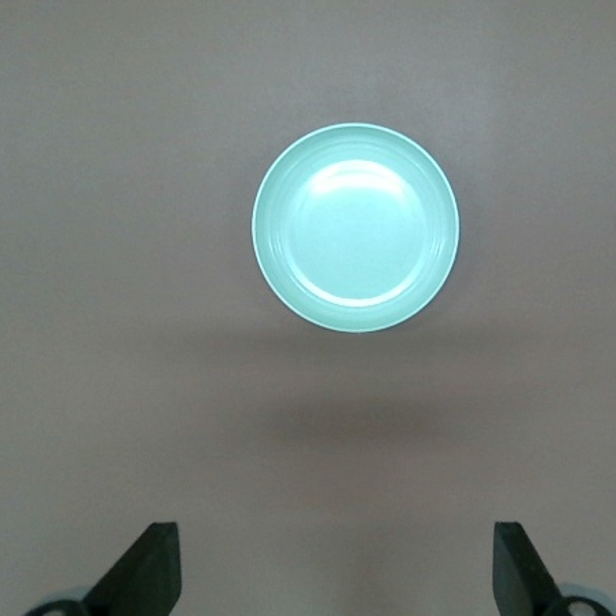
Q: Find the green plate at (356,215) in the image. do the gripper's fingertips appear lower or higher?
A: Lower.
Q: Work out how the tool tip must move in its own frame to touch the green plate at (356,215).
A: Left: 0.5 cm, up: 14.5 cm and forward: 37.6 cm.
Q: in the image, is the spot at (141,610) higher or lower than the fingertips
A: Lower.
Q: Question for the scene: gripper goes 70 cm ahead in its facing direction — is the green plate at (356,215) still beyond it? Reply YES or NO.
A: NO.
